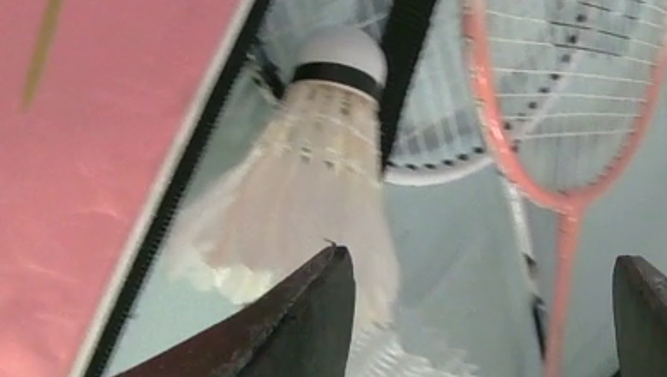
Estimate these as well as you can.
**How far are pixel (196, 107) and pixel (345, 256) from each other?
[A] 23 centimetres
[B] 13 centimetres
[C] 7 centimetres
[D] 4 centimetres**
C

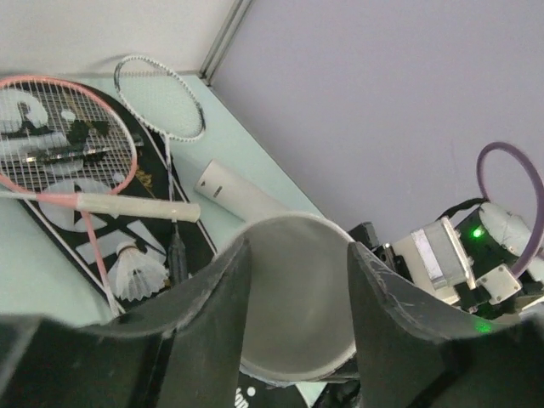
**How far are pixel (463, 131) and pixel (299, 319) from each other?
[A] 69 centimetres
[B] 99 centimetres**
A

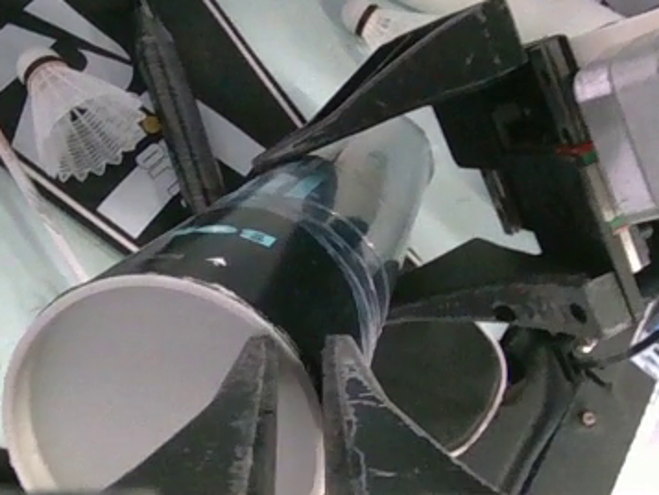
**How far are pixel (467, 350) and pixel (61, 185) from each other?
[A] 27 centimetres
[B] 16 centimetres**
A

